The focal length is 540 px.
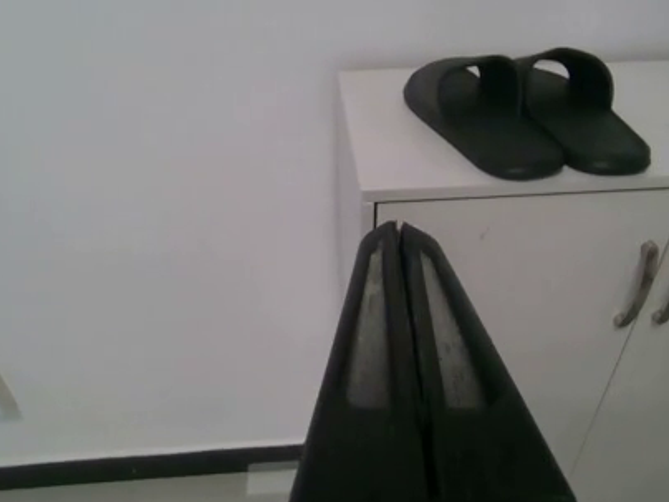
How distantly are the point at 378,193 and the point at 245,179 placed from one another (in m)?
0.374

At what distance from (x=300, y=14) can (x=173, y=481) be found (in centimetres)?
90.4

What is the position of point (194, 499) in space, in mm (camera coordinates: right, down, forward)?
(-277, 489, 1040)

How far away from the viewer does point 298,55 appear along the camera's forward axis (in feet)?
2.165

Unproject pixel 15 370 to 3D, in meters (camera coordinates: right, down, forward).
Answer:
(-0.531, 0.199, 0.890)

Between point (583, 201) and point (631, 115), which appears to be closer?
point (583, 201)

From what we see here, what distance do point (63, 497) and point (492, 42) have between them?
3.641 feet

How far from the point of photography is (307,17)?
0.639 meters

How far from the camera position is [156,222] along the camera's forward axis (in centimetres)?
76.3

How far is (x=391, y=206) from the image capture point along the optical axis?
41.2 cm

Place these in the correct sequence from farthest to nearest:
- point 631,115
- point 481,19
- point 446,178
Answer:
point 481,19
point 631,115
point 446,178

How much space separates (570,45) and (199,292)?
631 mm

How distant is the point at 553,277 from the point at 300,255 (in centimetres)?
41.8

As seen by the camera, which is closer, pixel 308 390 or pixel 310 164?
pixel 310 164

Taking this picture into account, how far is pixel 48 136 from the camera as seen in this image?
0.685 metres

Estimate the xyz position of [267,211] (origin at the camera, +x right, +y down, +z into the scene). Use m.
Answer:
(-0.097, -0.056, 0.767)

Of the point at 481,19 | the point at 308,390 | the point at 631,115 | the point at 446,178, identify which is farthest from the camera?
the point at 308,390

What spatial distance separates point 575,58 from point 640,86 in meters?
0.174

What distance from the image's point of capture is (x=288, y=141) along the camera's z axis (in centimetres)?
71.5

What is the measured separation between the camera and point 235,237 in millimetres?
787

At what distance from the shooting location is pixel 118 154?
0.706 meters

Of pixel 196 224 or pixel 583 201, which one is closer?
pixel 583 201

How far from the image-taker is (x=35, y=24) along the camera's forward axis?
2.028ft
